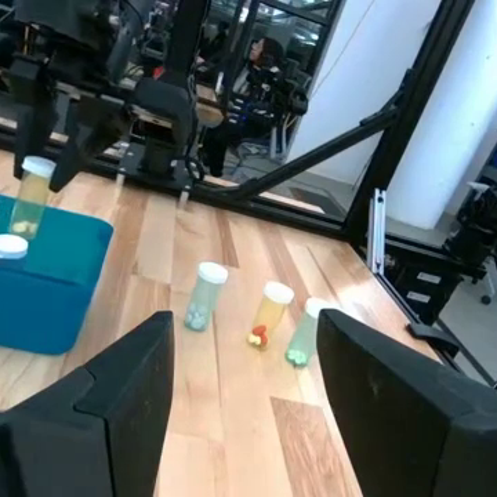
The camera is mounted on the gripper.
(1) If I exchange the positions of the white cap at column 8, row 246 and the pill bottle at column 276, row 291, which way does the white cap at column 8, row 246 travel in this photo, left or right?
(A) left (B) right
Solution: B
(2) For the longest reach from an image edge to the white cap at column 8, row 246, should the arm enter from the left or right edge?
(A) right (B) left
Solution: A
